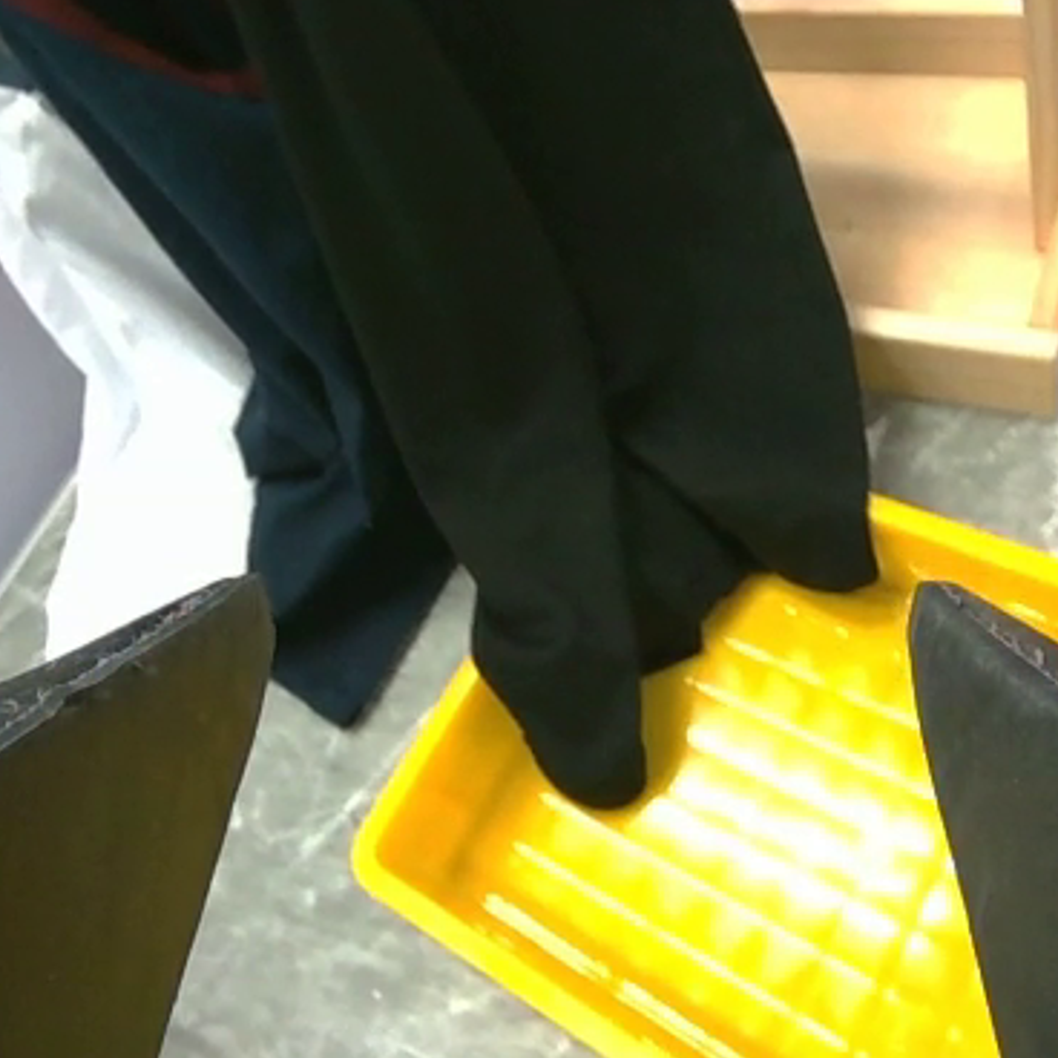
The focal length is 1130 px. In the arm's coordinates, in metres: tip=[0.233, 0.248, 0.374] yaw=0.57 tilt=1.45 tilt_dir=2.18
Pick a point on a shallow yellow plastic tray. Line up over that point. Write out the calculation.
Shallow yellow plastic tray: pixel (751, 938)
Spot straight below the gripper: (942, 990)
Gap right in the image ≈ -0.074 m
Gap up in the image ≈ 0.024 m
Image right, in the arm's axes = (cos(yaw), sin(yaw)) = (cos(0.57), sin(0.57)) = (0.842, 0.540)
Image up, in the arm's axes = (-sin(yaw), cos(yaw)) = (-0.540, 0.842)
Move = gap right × image right + gap up × image up = -0.074 × (0.842, 0.540) + 0.024 × (-0.540, 0.842) = (-0.075, -0.020) m
Target = tip + move = (0.233, 0.248) + (-0.075, -0.020) = (0.158, 0.228) m
Length of the move = √((-0.075)² + (-0.020)²) = 0.078 m
Already lined up (within 0.02 m)? 0.078 ≥ 0.02, so no
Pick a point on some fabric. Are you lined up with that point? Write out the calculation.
Fabric: pixel (539, 148)
Spot straight below the gripper: (942, 990)
Gap right in the image ≈ -0.095 m
Gap up in the image ≈ 0.298 m
Image right, in the arm's axes = (cos(yaw), sin(yaw)) = (cos(0.57), sin(0.57)) = (0.842, 0.540)
Image up, in the arm's axes = (-sin(yaw), cos(yaw)) = (-0.540, 0.842)
Move = gap right × image right + gap up × image up = -0.095 × (0.842, 0.540) + 0.298 × (-0.540, 0.842) = (-0.241, 0.200) m
Target = tip + move = (0.233, 0.248) + (-0.241, 0.200) = (-0.008, 0.448) m
Length of the move = √((-0.241)² + 0.200²) = 0.313 m
Lined up (within 0.02 m)? 0.313 ≥ 0.02, so no
